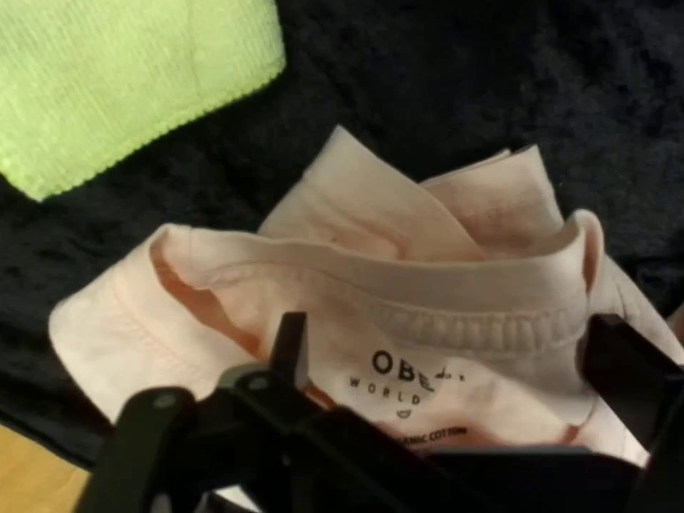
> Tell me the distance from the viewpoint to pixel column 138, row 38. Report lengths in cm.
13.9 centimeters
> Depth reading at pixel column 40, row 331? Report lengths in cm.
19.3 centimeters
> distance pixel column 444, row 427 and pixel column 502, row 397
Report lengths in cm.
2.1 centimeters
> If I'm looking through this camera, how far away is pixel column 242, row 158? Report lengths in cm.
17.3 centimeters
> Okay, how far behind pixel column 444, row 427 does pixel column 625, row 244 sit? Report lengths in cm.
3.4 centimeters
> distance from pixel column 138, row 38 to pixel column 625, row 244? Report lengths in cm.
18.1 centimeters
> In this image, which is closer: pixel column 613, row 251 or pixel column 502, row 397?
pixel column 502, row 397
